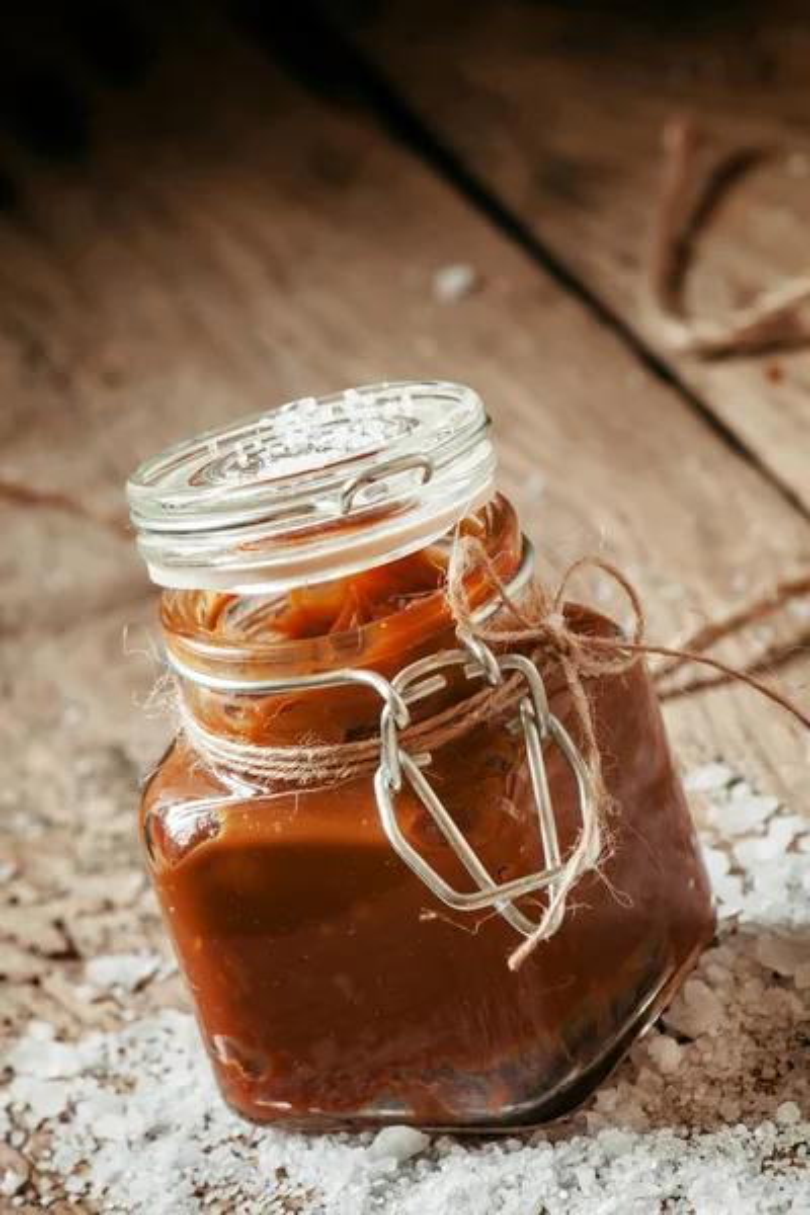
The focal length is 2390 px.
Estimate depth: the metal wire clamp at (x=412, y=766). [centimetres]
30.6 centimeters
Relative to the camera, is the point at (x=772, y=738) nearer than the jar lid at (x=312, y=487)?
no
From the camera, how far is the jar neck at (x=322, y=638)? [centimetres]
31.2 centimeters
